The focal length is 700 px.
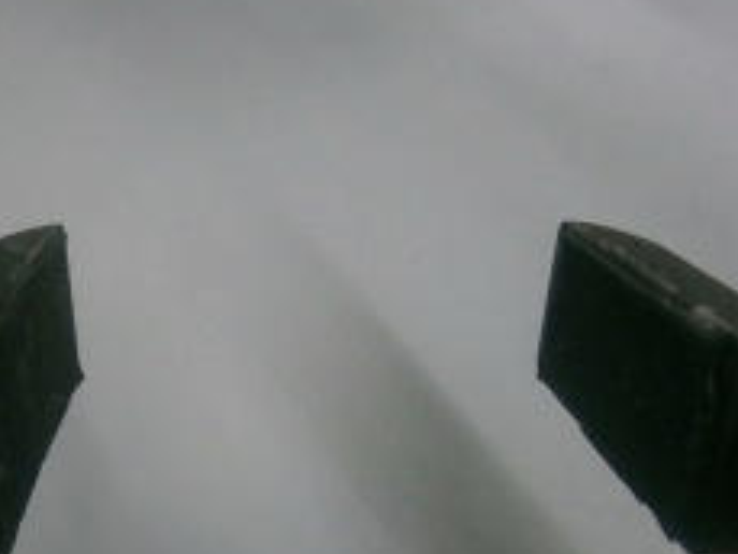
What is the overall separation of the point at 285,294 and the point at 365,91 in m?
0.062

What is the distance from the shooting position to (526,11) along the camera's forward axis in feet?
0.634

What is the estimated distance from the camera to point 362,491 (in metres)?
0.135

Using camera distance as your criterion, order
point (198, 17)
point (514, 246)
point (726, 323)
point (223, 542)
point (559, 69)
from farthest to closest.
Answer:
point (198, 17)
point (559, 69)
point (514, 246)
point (223, 542)
point (726, 323)

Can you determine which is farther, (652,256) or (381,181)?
(381,181)

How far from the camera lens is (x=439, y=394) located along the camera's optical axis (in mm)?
143

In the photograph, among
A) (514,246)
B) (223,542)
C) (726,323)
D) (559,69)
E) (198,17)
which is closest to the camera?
(726,323)

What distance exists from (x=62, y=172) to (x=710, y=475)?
16.4cm

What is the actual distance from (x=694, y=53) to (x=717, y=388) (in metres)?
0.130

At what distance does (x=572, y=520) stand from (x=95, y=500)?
0.302 ft

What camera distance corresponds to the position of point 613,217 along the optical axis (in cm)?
16.1

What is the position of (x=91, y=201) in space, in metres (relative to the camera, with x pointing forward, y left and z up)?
(0.175, 0.073, 0.020)

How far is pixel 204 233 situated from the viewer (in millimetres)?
167

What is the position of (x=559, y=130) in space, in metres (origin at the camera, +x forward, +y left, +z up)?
(0.173, -0.043, 0.034)

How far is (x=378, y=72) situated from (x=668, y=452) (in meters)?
0.133

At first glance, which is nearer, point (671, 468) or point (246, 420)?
point (671, 468)

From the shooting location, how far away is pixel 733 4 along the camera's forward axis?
0.615 feet

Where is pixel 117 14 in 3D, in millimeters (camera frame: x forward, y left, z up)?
(210, 78, 82)

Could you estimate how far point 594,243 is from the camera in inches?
3.75

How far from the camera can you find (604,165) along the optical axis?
0.167 metres

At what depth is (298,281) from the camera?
15.9 centimetres

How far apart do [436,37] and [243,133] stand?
0.058m

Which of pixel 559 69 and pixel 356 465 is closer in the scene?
pixel 356 465
